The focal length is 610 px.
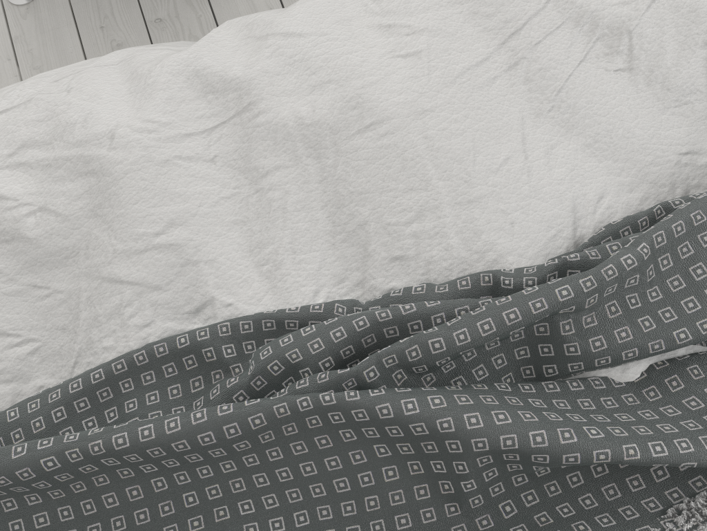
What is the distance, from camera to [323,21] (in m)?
0.70

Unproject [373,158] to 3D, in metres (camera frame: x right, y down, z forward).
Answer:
(0.02, -0.11, 0.63)

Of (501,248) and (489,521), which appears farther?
(501,248)

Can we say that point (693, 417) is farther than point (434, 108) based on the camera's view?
No

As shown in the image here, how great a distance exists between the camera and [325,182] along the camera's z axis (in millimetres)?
646

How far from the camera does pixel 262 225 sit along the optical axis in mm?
643

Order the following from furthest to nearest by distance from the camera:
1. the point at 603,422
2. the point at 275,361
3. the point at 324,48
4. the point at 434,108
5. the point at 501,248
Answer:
the point at 324,48
the point at 434,108
the point at 501,248
the point at 275,361
the point at 603,422

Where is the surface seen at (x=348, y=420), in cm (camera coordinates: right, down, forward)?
(0, 13, 51)

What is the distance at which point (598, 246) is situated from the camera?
1.87 feet

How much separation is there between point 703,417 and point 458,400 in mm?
207

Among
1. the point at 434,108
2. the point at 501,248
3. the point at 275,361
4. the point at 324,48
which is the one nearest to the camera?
the point at 275,361

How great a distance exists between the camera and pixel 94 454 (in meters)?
0.51

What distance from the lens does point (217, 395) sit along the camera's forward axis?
567 millimetres

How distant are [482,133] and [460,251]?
13 centimetres

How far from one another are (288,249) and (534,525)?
340 millimetres

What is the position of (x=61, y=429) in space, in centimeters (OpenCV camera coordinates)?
(-28, 16, 58)

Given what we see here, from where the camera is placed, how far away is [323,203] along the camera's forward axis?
64 centimetres

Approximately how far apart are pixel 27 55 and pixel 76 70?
68 centimetres

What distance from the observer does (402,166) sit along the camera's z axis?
62 centimetres

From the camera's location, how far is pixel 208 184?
0.66m

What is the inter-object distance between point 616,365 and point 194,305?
407mm

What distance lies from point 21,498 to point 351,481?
0.30 meters

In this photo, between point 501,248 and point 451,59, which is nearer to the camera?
point 501,248
